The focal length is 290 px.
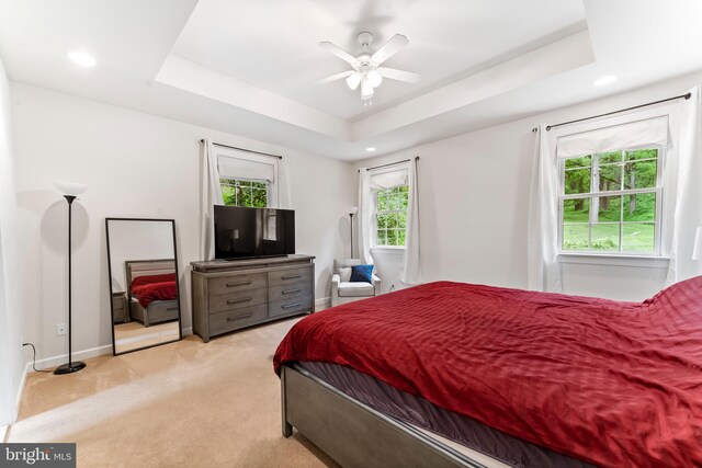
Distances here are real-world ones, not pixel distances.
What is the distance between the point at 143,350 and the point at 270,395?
5.85ft

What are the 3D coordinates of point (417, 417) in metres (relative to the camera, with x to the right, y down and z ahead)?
(0.27, 0.74, 1.17)

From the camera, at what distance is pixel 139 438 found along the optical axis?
5.82 ft

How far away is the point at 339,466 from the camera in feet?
5.16

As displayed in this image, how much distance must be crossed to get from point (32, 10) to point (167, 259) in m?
2.30

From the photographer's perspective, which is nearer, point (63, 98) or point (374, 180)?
point (63, 98)

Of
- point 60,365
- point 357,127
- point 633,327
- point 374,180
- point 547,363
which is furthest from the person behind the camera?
point 374,180

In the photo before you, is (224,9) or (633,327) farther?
(224,9)

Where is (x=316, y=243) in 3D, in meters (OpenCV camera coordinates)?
(-0.59, 0.17, 4.93)

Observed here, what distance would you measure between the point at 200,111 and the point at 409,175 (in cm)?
293

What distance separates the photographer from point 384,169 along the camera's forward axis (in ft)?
16.5

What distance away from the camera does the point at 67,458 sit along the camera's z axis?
5.23ft

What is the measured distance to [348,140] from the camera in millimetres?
4277

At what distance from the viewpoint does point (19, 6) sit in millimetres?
1741

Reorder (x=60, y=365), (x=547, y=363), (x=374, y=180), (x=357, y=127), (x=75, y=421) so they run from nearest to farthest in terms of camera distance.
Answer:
1. (x=547, y=363)
2. (x=75, y=421)
3. (x=60, y=365)
4. (x=357, y=127)
5. (x=374, y=180)

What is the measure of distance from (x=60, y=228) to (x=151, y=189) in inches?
34.3

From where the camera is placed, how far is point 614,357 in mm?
1189

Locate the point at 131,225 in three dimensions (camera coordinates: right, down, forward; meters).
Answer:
(-2.38, -0.09, 3.15)

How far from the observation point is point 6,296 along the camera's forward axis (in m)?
1.83

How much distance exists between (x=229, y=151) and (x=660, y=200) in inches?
187

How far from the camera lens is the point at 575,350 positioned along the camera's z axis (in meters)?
1.27

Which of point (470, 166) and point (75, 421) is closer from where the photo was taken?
point (75, 421)

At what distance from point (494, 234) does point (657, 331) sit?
2340 mm
